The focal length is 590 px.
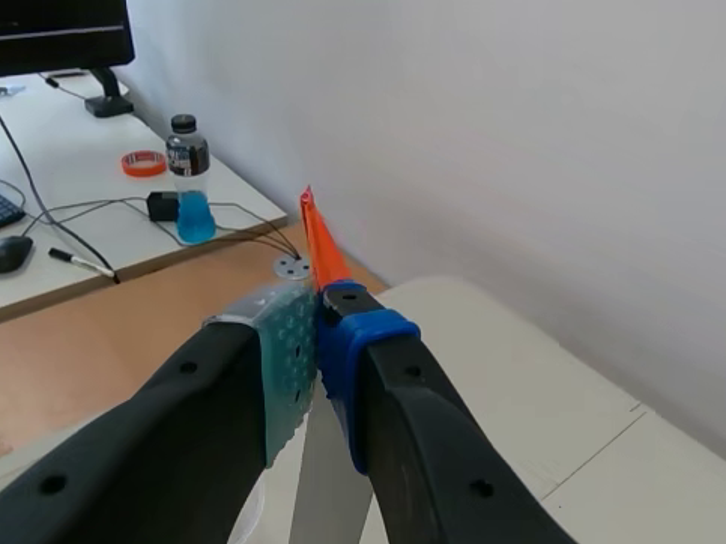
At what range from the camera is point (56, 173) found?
125.4 centimetres

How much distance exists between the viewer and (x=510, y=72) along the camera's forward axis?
2.300 ft

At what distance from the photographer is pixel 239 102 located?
122.3 centimetres

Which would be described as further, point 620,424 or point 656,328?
point 656,328

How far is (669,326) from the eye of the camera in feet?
2.119

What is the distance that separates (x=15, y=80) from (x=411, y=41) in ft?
4.486

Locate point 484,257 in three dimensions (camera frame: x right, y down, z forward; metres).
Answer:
(0.172, -0.020, 0.831)

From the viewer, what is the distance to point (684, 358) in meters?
0.643

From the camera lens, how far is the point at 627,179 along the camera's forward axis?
0.630 meters

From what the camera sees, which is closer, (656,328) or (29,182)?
(656,328)

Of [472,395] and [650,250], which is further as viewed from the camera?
[650,250]

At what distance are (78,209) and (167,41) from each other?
49.2 cm

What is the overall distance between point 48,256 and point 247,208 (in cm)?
36.8

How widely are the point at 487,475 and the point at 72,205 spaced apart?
1.242 meters

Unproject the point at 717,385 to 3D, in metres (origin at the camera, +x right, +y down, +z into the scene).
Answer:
(0.386, 0.123, 0.623)

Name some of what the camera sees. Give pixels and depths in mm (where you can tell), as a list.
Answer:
- bottle (187, 149): 973 mm
- orange handle (323, 244)

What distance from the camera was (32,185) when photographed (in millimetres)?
1203

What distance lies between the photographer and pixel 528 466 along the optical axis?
1.576ft
